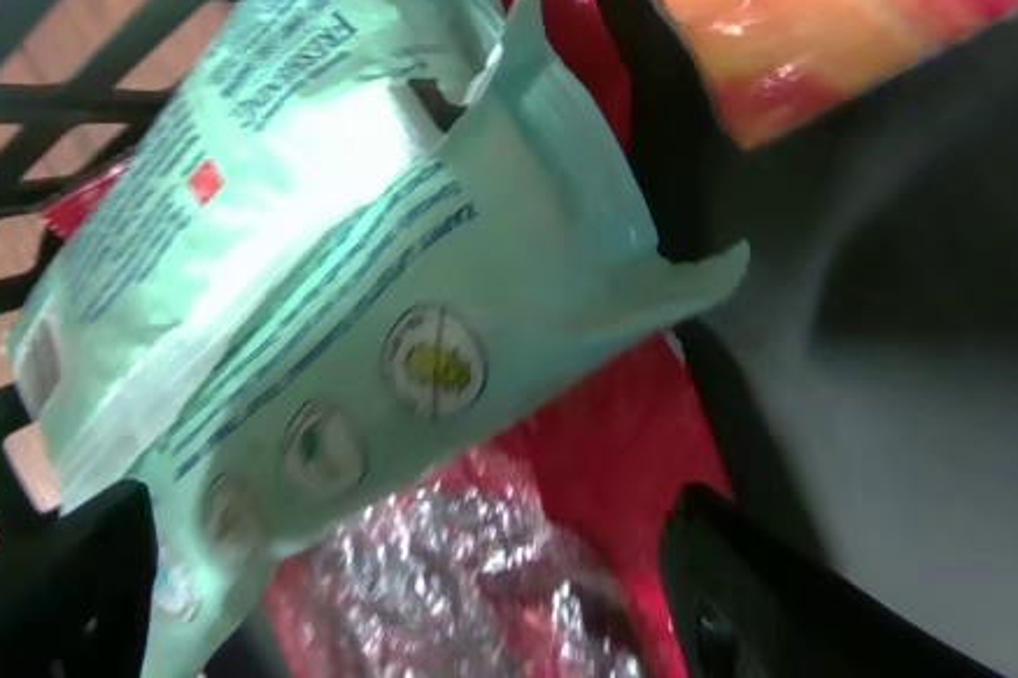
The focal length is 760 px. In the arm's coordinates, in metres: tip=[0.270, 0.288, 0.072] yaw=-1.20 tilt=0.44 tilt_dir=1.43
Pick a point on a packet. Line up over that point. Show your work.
Packet: pixel (290, 131)
Going straight down, the gripper lands at: (457, 442)
Error right in the picture ≈ -0.019 m
Error up in the picture ≈ 0.048 m
Picture right, in the arm's axes = (cos(yaw), sin(yaw)) = (cos(-1.20), sin(-1.20)) = (0.362, -0.932)
Picture up, in the arm's axes = (-sin(yaw), cos(yaw)) = (0.932, 0.362)
Move = error right × picture right + error up × picture up = -0.019 × (0.362, -0.932) + 0.048 × (0.932, 0.362) = (0.038, 0.035) m
Target = tip + move = (0.270, 0.288) + (0.038, 0.035) = (0.308, 0.323) m
Length of the move = √(0.038² + 0.035²) = 0.052 m
Already lined up (within 0.02 m)? 0.052 ≥ 0.02, so no
